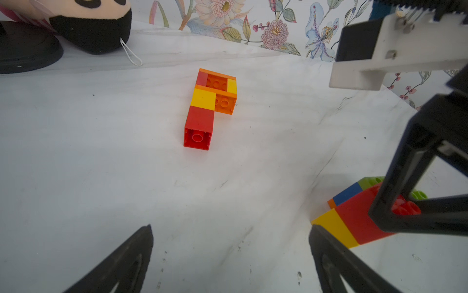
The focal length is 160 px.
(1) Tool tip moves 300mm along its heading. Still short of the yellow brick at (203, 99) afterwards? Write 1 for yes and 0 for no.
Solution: 0
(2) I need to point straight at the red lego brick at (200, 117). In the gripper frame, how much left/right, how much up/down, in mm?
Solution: 38mm to the left; 24mm up
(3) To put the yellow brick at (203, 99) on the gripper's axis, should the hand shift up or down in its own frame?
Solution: up
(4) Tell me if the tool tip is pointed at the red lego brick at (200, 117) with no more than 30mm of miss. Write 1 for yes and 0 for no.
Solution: 0
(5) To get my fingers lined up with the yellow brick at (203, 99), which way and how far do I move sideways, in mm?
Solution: 38mm to the left
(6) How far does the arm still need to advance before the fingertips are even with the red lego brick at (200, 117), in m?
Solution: about 0.128m
